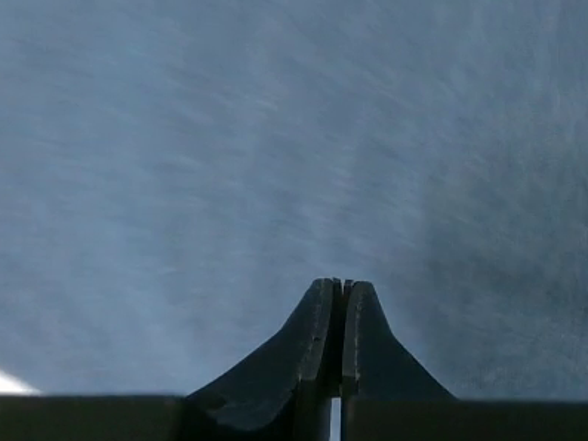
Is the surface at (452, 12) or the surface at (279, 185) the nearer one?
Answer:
the surface at (452, 12)
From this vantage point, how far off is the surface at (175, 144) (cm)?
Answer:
19.2 centimeters
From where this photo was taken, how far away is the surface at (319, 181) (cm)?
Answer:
17.3 centimeters
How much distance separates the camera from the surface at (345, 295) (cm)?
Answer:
13.2 centimeters
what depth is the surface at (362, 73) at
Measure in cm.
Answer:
15.9 centimeters
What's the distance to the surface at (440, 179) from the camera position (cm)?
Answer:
15.8 centimeters
